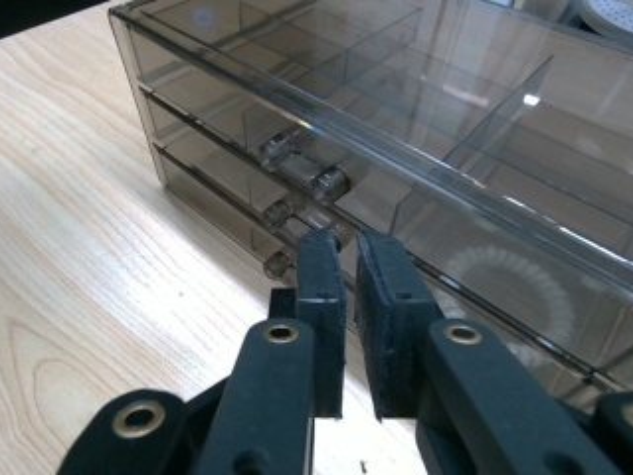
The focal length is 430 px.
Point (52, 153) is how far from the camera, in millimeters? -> 279 mm
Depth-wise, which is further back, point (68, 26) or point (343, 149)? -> point (68, 26)
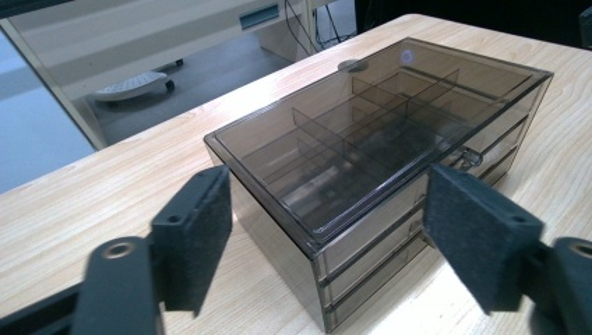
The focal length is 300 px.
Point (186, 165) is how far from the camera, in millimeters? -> 359 mm
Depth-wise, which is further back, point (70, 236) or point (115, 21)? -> point (115, 21)
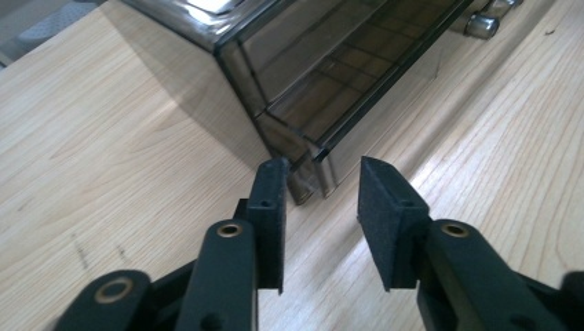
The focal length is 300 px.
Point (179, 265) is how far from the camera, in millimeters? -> 161 mm
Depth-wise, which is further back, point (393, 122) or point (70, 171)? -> point (70, 171)
